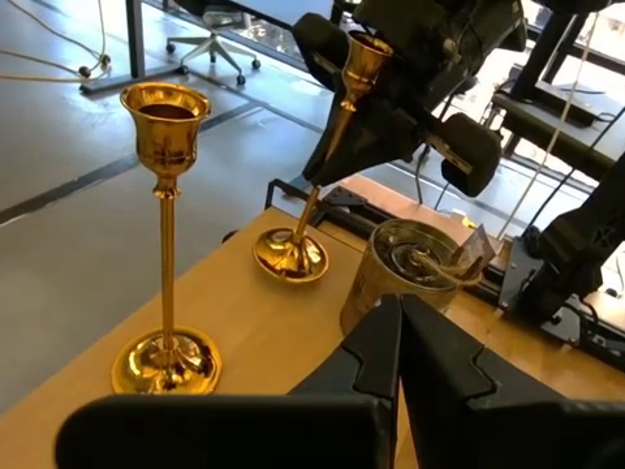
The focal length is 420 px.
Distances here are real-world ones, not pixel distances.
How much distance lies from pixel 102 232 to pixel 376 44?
1722mm

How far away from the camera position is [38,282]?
4.986 feet

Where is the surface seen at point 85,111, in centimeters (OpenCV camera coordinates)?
(-121.4, -66.3, 240.3)

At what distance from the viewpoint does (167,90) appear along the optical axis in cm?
17.9

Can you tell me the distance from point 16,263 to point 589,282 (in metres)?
1.731

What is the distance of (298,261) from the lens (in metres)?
0.385

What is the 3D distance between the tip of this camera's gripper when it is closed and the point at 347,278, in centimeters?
28.7

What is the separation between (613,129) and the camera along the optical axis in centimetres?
92.5

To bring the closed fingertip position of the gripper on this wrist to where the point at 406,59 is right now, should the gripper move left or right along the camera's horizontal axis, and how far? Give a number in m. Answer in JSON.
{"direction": "right", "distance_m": 0.038}

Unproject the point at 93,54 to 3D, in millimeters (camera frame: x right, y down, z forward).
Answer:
(-1411, -1170, 2888)

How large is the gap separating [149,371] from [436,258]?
20.6 centimetres

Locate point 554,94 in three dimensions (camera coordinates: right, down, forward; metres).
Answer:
(0.571, -0.332, 0.939)

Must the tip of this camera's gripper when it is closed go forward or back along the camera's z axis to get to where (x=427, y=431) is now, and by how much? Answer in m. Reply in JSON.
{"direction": "back", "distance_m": 0.034}

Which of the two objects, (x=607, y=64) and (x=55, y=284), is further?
(x=607, y=64)

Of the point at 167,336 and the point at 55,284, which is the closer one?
the point at 167,336

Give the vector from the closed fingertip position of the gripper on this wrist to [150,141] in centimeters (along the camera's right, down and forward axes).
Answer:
(-8.5, -5.7, 6.5)

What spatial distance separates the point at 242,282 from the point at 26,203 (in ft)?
5.863

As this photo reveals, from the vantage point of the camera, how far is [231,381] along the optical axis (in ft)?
0.966

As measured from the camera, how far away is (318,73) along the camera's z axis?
0.366m

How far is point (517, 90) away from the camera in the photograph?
97.8 centimetres

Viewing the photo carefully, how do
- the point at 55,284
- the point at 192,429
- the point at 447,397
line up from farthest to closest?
the point at 55,284, the point at 447,397, the point at 192,429

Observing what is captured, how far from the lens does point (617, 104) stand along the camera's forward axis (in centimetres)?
103.8

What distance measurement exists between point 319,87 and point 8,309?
260.1 cm

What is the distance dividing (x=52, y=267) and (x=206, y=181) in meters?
0.795

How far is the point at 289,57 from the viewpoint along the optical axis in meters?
3.462

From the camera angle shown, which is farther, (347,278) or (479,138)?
(347,278)

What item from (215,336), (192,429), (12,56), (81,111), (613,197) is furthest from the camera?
(12,56)
